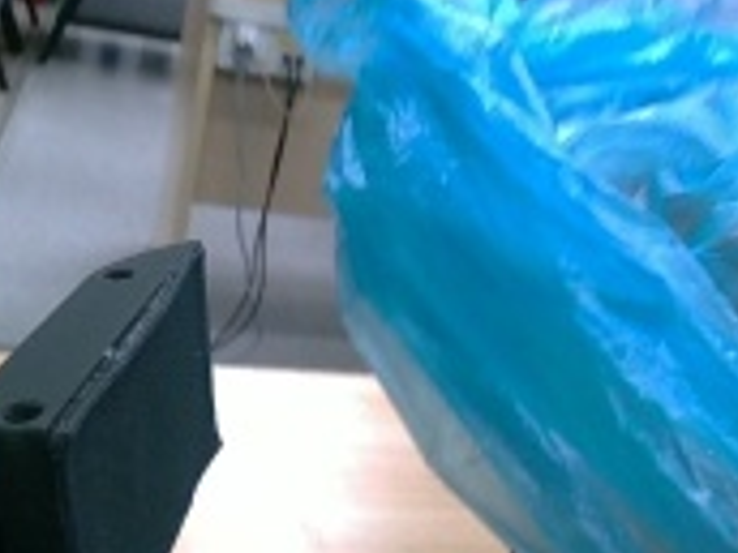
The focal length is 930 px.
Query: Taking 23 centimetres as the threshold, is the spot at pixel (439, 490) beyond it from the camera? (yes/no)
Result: Yes.
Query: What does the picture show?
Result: A close view of a crinkled blue plastic bag beside a black gripper finger, over a pale wooden table.
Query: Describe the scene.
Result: A shiny, translucent blue plastic bag fills the right side of the view, above a light wooden surface. A black gripper finger is at the lower left. In the blurry background, cables hang from wall sockets down towards a grey floor.
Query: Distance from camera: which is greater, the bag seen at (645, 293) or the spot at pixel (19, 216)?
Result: The spot at pixel (19, 216).
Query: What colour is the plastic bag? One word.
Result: Blue
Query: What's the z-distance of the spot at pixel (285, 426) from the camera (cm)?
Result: 55.9 centimetres.
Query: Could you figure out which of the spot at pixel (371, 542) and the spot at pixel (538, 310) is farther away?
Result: The spot at pixel (371, 542).
